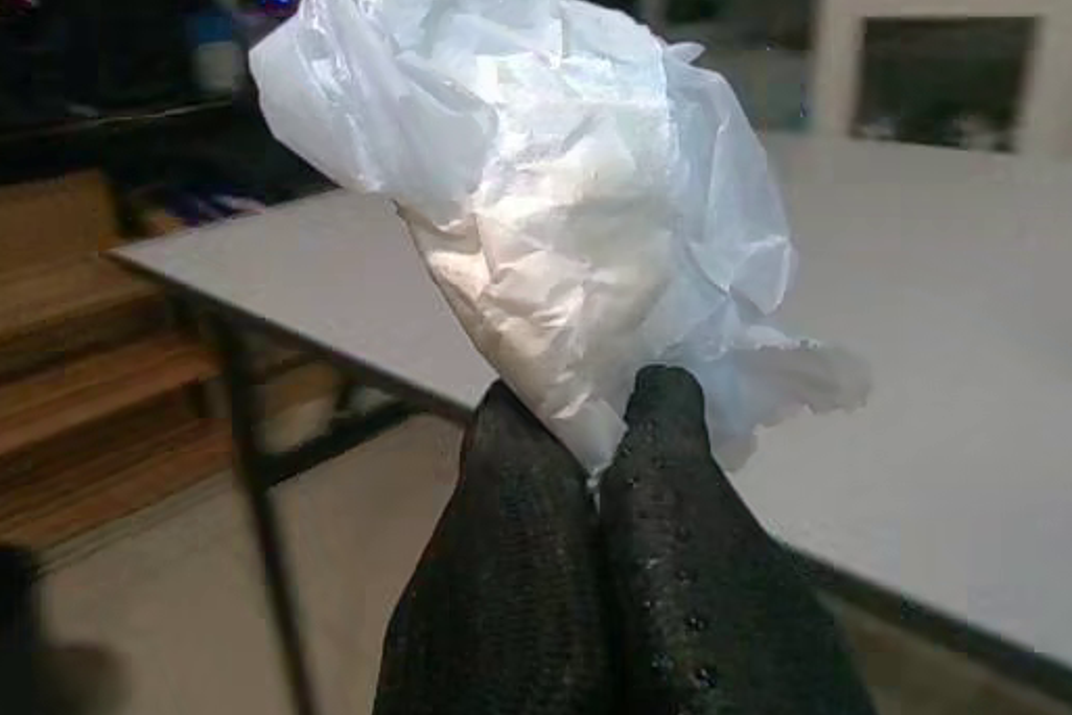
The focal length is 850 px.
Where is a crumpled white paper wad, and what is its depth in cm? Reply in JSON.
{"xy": [533, 185], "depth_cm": 8.9}
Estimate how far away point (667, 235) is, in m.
0.092
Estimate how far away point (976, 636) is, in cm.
26.7
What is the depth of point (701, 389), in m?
0.092
